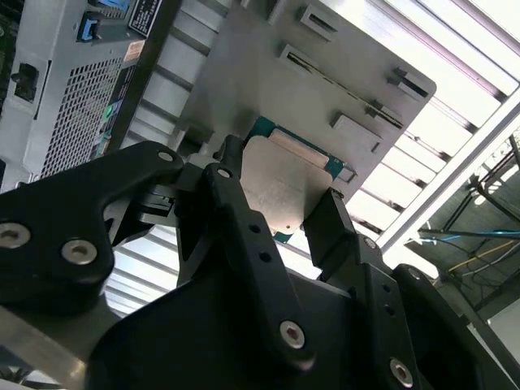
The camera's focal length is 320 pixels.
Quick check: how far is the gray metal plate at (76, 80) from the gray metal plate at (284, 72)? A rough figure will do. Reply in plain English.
They're about 19 cm apart.

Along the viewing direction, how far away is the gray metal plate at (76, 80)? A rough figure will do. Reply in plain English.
It's 20 cm away.

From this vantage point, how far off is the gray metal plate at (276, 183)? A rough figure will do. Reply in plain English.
It's roughly 14 cm from the lens.

